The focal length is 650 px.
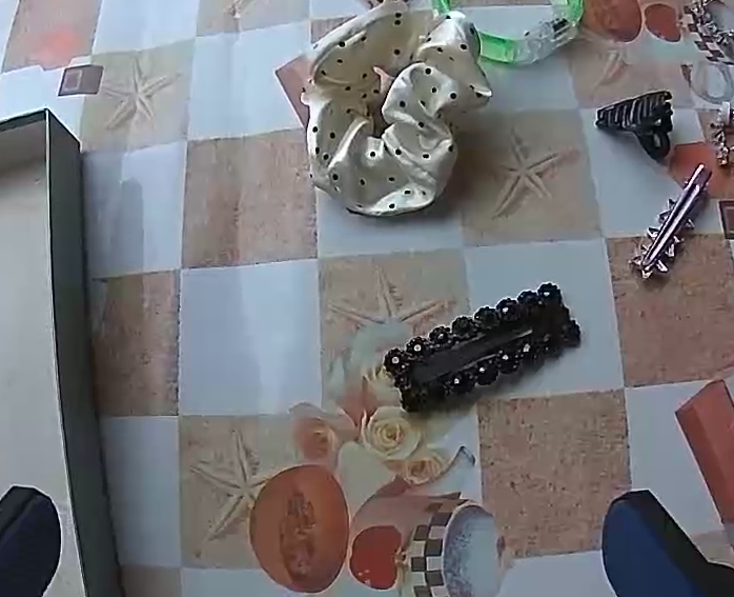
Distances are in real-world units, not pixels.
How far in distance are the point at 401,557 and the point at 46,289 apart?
0.209 m

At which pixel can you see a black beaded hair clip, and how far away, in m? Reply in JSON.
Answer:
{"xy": [483, 346], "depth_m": 0.268}

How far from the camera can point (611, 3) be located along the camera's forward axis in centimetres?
31.5

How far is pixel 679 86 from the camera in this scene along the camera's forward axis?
11.76 inches

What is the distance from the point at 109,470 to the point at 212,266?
0.346ft

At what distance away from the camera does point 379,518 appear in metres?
0.258

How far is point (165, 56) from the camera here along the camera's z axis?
0.328 meters

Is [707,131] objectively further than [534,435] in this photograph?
Yes

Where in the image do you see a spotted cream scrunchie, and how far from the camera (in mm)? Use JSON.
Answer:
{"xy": [391, 110], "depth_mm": 270}

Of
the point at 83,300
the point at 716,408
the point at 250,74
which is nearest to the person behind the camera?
the point at 716,408

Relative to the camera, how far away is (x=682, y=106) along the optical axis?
29.6 cm

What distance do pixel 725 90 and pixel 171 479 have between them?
33.8cm

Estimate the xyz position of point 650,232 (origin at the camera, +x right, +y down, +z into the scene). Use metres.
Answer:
(0.131, -0.031, 0.278)

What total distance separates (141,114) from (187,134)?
0.105 feet

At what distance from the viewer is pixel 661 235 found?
272 millimetres

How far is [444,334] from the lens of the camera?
0.267 metres

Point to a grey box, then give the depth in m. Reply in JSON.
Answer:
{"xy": [69, 346], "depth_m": 0.259}

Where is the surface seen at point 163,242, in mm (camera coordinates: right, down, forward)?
(-97, -27, 298)

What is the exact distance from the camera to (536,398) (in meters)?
0.266
